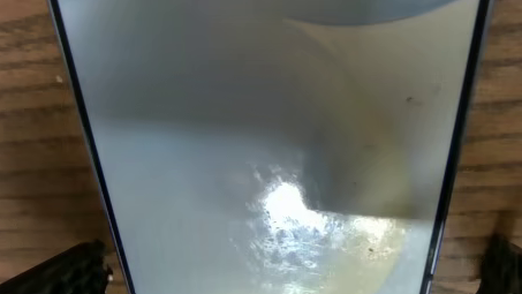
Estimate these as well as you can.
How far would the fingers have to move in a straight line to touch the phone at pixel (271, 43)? My estimate: 57 millimetres.
